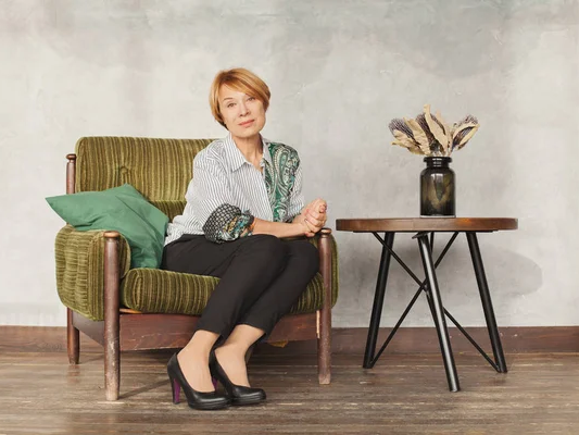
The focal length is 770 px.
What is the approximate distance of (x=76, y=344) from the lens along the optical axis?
311 cm

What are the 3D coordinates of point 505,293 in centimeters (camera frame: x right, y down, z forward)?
(97, 34, 346)

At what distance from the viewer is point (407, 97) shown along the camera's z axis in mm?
3445

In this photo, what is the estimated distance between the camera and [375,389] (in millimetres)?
2519

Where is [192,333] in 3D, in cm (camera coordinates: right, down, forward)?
(-30, 36, 242)

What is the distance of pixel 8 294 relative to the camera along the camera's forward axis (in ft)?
11.3

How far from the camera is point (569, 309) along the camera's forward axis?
3.46 m

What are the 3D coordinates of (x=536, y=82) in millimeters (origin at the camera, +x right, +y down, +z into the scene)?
(1097, -602, 3446)

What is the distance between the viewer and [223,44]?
3451 millimetres

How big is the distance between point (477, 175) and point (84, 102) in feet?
5.86

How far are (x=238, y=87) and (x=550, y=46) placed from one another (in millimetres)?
1599

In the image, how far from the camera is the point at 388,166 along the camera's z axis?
3470 millimetres

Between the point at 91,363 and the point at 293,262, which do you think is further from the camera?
the point at 91,363

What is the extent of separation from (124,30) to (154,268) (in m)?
1.38

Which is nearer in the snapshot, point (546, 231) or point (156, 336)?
point (156, 336)

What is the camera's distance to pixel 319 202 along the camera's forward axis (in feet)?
8.30

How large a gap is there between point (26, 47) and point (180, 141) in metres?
0.93

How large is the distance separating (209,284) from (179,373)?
1.02 ft

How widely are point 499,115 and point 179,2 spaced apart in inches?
59.5

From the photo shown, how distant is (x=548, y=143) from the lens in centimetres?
345
